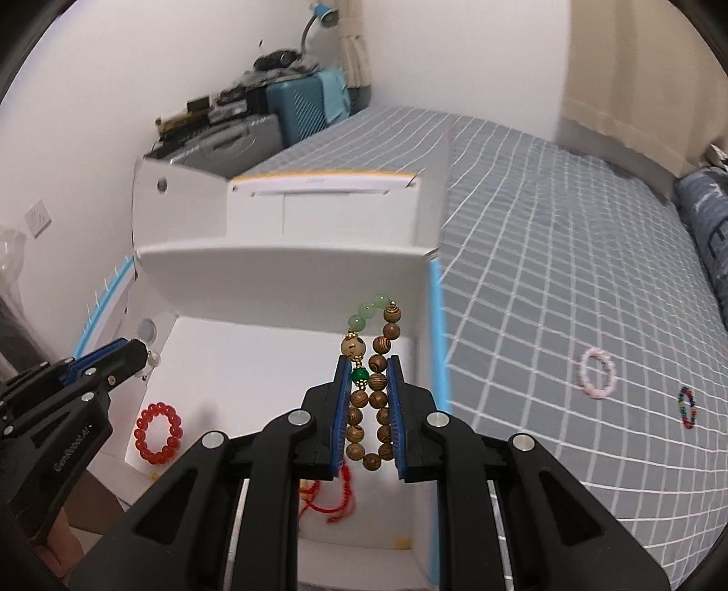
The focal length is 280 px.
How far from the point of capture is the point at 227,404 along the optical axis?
254mm

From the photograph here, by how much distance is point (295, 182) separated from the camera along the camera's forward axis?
43.6 cm

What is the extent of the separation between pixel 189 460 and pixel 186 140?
94.9 centimetres

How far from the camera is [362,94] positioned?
1.090 meters

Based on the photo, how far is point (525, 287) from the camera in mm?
371

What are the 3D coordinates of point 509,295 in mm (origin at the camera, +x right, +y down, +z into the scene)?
(192, 0, 360)

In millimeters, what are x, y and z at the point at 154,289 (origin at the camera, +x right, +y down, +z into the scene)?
(-278, -8, 281)

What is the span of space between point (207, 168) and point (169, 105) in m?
0.351

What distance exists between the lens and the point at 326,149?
78.8 cm

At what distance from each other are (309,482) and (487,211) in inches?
22.04

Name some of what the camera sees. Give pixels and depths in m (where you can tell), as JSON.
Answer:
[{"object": "multicoloured bracelet", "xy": [687, 406]}, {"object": "wooden bead bracelet", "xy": [378, 387]}, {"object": "grey checked cover", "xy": [546, 272], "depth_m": 0.397}, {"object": "pink bead bracelet", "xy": [597, 374]}, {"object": "red cord bracelet", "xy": [332, 496]}, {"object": "red bead bracelet", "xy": [158, 433]}]

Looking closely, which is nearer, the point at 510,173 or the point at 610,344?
the point at 610,344

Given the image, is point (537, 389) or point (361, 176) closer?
point (537, 389)

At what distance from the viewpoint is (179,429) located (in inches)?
8.81

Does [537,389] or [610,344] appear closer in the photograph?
[537,389]

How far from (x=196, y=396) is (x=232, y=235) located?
1.014 ft

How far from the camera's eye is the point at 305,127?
35.47 inches

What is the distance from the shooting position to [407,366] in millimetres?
284
